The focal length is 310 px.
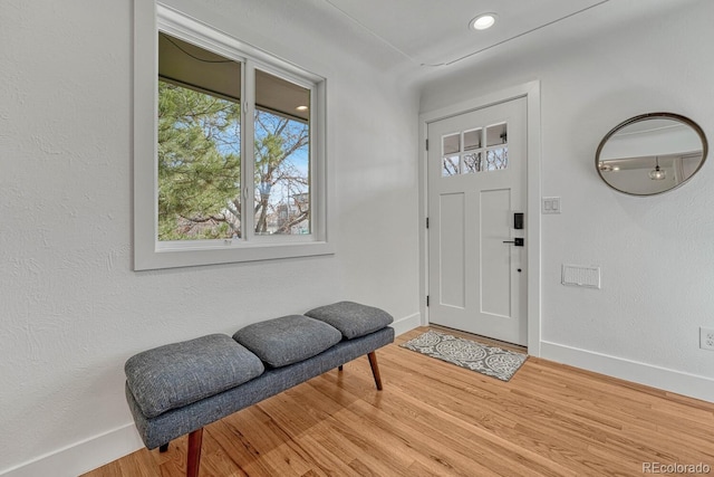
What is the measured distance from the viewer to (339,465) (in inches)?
54.3

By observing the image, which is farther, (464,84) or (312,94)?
(464,84)

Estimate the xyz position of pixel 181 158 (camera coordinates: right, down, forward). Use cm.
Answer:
(-99, -45, 174)

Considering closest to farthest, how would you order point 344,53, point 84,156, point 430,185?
point 84,156 < point 344,53 < point 430,185

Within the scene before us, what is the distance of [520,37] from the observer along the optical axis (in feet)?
7.49

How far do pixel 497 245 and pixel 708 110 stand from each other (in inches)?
58.8

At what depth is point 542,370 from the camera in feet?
7.45

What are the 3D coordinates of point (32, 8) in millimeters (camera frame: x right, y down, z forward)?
(-1310, -929, 1250)

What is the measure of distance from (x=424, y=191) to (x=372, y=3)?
1.69 metres

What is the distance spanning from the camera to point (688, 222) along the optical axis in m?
1.93

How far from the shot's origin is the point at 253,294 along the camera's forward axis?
1.93m

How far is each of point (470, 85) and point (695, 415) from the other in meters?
2.75

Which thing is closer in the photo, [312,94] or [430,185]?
[312,94]

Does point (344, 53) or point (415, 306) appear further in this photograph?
point (415, 306)

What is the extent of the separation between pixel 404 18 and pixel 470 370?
2504mm

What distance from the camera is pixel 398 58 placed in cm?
260

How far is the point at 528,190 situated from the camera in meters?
2.51

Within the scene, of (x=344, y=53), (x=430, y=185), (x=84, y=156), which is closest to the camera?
(x=84, y=156)

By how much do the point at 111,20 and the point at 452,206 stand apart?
2684 mm

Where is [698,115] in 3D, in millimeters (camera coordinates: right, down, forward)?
(2093, -751, 1893)

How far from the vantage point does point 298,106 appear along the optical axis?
230cm

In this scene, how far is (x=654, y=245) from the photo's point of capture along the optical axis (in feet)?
6.70

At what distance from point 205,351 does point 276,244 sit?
34.4 inches
